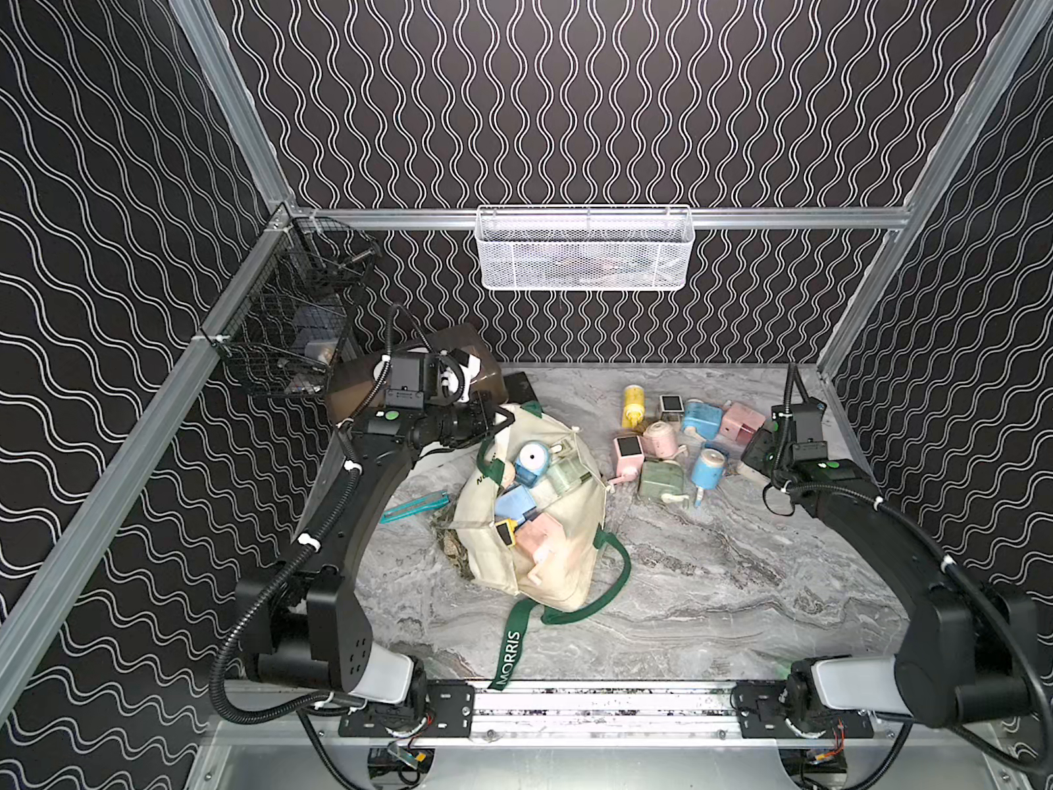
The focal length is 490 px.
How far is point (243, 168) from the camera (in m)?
0.846
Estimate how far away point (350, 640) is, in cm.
44.9
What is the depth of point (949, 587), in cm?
44.7
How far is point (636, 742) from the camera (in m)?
0.745
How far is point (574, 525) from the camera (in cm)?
94.0
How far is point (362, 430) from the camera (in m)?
0.572
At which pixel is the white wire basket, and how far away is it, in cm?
(652, 253), 88.5 cm
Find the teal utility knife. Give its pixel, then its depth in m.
(441, 498), 0.986 m
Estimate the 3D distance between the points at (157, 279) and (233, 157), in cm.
29.4
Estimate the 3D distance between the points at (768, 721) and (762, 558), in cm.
26.8
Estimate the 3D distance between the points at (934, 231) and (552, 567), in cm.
93.7
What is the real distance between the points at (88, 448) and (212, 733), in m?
0.480
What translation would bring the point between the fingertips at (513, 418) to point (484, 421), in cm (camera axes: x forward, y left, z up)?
-10.7, 3.0, -0.4
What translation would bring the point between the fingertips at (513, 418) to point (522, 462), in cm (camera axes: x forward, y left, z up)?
10.0, -0.6, -8.2
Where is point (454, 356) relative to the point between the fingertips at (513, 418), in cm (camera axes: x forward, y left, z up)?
-5.8, 8.4, 9.6
